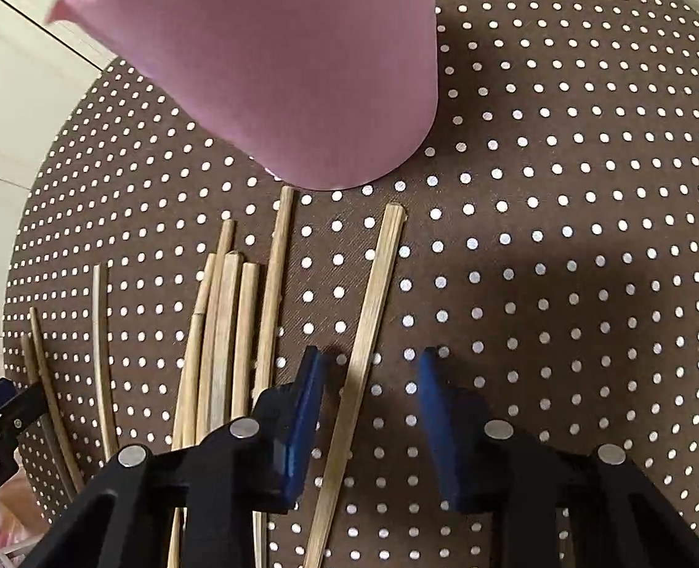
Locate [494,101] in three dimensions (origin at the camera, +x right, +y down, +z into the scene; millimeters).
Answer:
(55, -69, 125)

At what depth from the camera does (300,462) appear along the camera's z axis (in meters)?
0.075

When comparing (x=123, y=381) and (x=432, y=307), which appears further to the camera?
(x=123, y=381)

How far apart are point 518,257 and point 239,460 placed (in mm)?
104

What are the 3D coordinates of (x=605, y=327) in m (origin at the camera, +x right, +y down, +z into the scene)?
(0.089, 0.016, 0.110)

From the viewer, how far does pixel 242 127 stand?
9.0cm

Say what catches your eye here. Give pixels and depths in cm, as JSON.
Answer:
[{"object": "chopsticks", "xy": [228, 331], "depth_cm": 13.8}, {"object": "pink cup", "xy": [296, 47], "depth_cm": 6.1}, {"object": "round table", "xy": [616, 232], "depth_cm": 11.1}]

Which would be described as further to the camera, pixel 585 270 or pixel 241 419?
pixel 585 270

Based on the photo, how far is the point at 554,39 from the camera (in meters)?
0.120

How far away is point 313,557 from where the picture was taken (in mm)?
126

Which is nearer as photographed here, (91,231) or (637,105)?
(637,105)

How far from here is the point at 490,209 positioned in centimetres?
12.3

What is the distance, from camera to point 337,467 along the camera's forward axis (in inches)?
5.04

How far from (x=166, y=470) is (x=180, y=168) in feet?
0.431

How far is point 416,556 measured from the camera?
0.119m

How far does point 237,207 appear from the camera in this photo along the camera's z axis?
146 mm

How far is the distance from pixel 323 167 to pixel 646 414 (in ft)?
0.482

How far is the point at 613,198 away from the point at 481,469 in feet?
0.351
